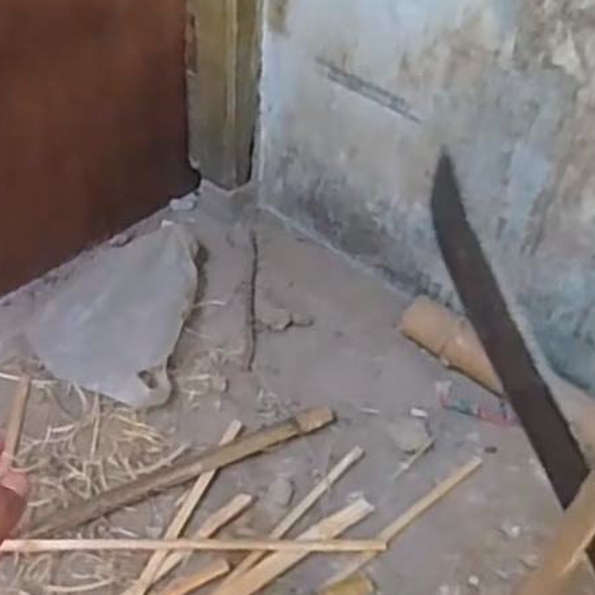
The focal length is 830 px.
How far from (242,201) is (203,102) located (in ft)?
0.614

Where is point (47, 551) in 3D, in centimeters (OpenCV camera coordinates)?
(-28.8, 29.3, 93.4)

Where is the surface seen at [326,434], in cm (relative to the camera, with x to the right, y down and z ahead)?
(3.8, 17.9, 108.9)

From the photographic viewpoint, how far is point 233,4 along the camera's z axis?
1.189 m

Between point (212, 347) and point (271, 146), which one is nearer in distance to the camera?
point (212, 347)

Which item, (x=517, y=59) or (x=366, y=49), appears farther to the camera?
(x=366, y=49)

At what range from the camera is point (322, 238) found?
1388mm

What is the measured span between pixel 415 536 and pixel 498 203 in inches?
17.32

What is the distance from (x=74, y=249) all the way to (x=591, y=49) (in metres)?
0.797

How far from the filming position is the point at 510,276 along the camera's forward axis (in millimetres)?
1157

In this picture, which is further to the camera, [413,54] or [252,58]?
[252,58]

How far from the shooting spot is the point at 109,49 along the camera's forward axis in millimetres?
1190

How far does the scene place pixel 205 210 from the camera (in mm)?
1418

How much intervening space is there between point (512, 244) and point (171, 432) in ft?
1.686

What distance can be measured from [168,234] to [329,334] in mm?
286

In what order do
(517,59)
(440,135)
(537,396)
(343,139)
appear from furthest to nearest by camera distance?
(343,139) → (440,135) → (517,59) → (537,396)

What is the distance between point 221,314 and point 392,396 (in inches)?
11.25

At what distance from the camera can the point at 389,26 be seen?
1.099 m

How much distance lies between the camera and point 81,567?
0.923m

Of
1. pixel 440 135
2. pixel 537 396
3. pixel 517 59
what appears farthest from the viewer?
pixel 440 135

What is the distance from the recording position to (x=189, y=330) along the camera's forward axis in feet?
4.004

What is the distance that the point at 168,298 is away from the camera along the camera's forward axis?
1.177 meters

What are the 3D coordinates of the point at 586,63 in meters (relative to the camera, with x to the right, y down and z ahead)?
(0.313, -0.253, 0.942)
